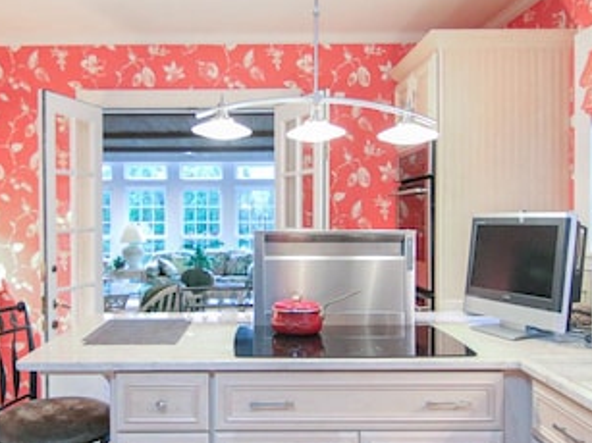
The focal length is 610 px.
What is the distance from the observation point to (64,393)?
3530 millimetres

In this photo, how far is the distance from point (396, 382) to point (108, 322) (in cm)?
119

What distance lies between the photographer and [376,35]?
3861 millimetres

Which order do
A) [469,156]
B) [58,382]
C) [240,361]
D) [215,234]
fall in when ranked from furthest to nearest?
[215,234]
[58,382]
[469,156]
[240,361]

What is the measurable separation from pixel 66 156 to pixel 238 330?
76.4 inches

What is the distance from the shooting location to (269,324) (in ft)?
7.67

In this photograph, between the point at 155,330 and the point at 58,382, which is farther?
the point at 58,382

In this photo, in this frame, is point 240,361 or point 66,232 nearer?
point 240,361

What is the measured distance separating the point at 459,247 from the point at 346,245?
842 millimetres

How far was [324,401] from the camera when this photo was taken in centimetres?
186

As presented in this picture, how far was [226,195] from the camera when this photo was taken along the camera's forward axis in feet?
32.5

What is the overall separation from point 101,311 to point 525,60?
2768 millimetres

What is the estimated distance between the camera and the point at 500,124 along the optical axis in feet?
9.74

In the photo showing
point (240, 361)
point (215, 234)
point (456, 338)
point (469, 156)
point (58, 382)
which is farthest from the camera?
point (215, 234)

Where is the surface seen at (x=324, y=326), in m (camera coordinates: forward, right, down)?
(2.34, 0.11, 0.41)

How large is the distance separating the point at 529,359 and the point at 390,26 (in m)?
2.41

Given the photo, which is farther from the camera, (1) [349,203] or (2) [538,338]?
(1) [349,203]

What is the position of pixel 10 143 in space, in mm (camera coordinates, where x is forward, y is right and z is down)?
(3782, -1836, -500)

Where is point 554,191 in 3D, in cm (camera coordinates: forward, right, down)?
(298, 122, -14)

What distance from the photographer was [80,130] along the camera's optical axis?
11.6 ft

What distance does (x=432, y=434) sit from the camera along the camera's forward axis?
1879mm

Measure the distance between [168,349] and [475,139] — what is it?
1.81 m

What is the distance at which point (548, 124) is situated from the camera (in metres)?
2.97
